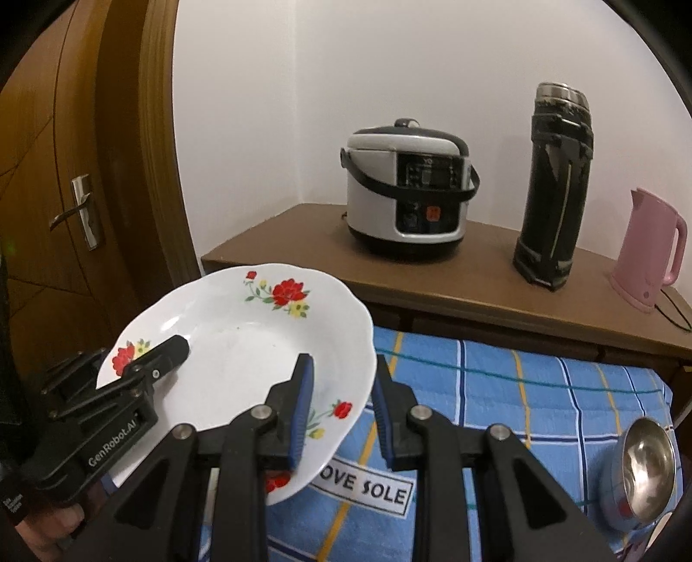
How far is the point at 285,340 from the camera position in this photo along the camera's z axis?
0.16 metres

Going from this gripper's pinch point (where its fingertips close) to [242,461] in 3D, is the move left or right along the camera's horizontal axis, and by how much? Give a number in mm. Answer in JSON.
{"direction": "left", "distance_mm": 25}

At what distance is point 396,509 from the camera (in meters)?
0.15

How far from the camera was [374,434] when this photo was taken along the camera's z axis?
0.22 metres

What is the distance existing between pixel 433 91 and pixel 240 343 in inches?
26.87

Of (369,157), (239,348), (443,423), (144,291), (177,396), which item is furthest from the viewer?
(144,291)

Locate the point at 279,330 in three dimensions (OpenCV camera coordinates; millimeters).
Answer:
(-38, 23, 168)

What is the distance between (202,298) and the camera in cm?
18.1

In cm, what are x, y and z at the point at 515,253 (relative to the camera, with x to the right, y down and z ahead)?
(31.8, -7.6, 39.2)

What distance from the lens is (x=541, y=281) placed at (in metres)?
0.33

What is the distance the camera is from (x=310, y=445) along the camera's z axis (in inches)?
3.49

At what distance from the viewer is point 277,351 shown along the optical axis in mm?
155

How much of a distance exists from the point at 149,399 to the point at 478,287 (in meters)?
0.38

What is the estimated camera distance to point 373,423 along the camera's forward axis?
8.91 inches

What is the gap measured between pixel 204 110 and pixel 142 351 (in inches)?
17.03

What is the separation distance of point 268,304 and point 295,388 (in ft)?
0.33

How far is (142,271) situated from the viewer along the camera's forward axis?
41.6 cm

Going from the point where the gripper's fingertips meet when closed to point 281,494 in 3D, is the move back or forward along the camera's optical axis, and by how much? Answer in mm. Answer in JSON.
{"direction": "back", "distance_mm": 65}

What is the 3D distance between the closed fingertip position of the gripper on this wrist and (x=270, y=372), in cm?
4.2

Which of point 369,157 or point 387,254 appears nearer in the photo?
point 369,157

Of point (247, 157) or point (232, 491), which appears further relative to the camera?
point (247, 157)

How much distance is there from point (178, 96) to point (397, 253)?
1.492ft

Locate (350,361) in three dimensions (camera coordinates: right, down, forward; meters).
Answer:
(0.006, 0.030, 0.119)

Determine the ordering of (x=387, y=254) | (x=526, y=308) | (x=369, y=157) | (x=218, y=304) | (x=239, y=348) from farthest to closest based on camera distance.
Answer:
(x=387, y=254), (x=369, y=157), (x=526, y=308), (x=218, y=304), (x=239, y=348)

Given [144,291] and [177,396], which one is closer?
[177,396]

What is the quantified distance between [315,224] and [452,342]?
15.38 inches

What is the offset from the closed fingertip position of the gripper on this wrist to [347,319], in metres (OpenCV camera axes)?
(0.004, -0.024, 0.012)
